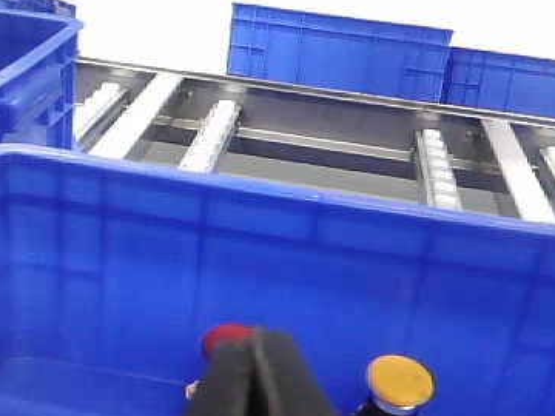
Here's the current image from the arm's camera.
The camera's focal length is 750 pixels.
Question: At what distance from the camera does point (x=287, y=359) appear? Answer in a sentence.
Answer: It's 10.5 centimetres away.

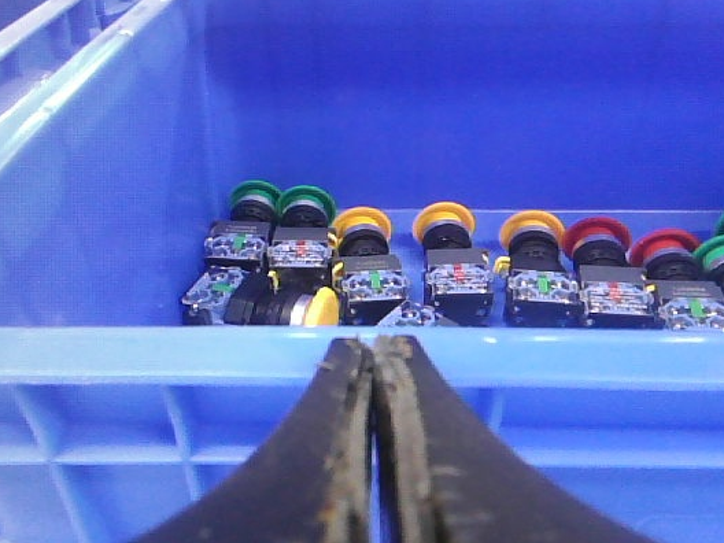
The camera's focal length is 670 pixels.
Question: At what distance from the camera does point (x=432, y=135) appear? Answer in a sentence.
Answer: It's 43.1 centimetres away.

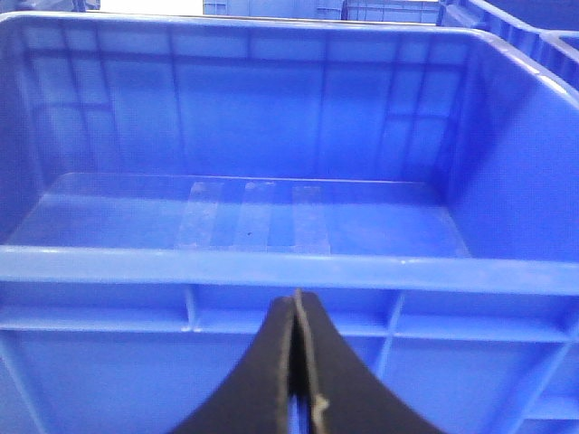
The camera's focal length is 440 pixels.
Question: At what distance from the camera does point (x=348, y=262) appear? Answer in a sentence.
Answer: It's 14.7 centimetres away.

